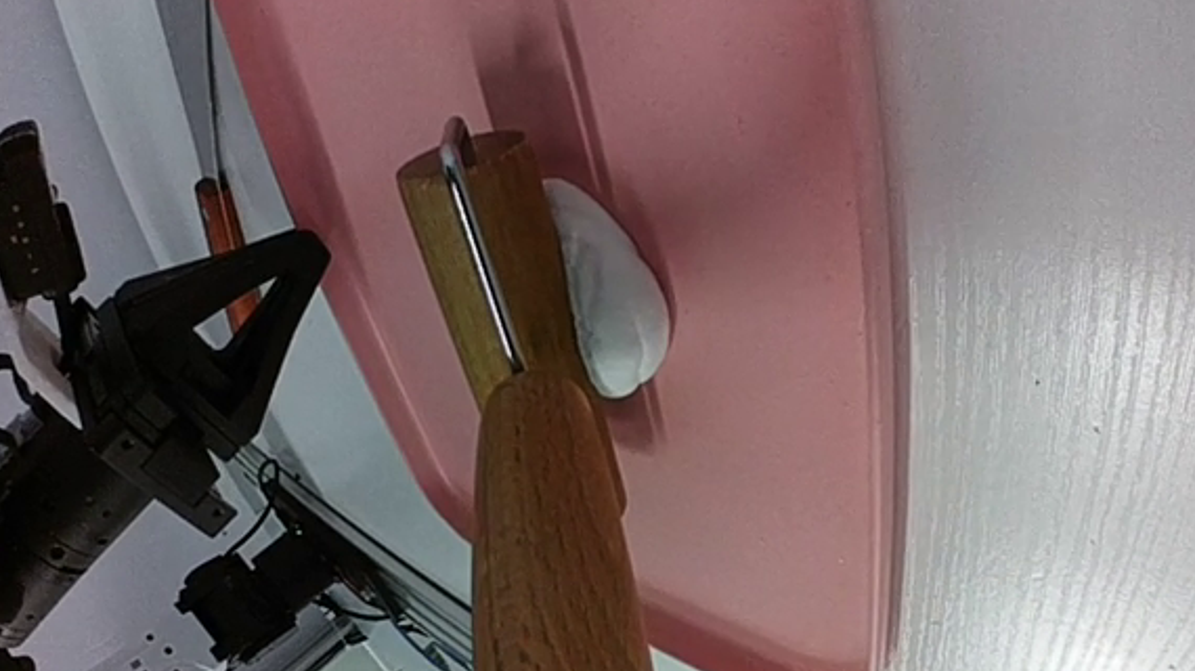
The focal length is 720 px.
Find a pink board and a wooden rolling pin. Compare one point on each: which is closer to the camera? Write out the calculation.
Pink board: at (644, 9), depth ~ 11.8 cm
Wooden rolling pin: at (560, 644), depth ~ 8.8 cm
Depths: 8.8 < 11.8
Closer: wooden rolling pin
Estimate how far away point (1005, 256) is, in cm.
10.3
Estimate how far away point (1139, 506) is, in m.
0.11
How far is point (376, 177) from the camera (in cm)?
20.7
